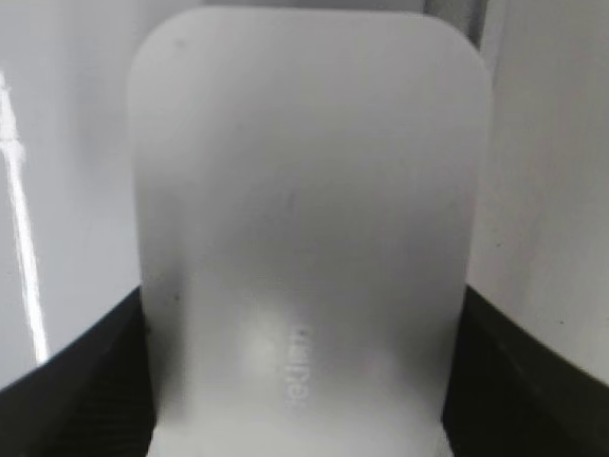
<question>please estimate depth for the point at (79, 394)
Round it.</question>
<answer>It's roughly 0.07 meters from the lens.</answer>
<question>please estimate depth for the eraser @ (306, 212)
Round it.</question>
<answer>It's roughly 0.09 meters from the lens.</answer>
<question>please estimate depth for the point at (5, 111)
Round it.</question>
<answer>It's roughly 0.15 meters from the lens.</answer>
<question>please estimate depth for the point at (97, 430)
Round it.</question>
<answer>It's roughly 0.08 meters from the lens.</answer>
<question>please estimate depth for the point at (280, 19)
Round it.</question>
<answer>It's roughly 0.08 meters from the lens.</answer>
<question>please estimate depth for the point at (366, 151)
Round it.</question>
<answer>It's roughly 0.09 meters from the lens.</answer>
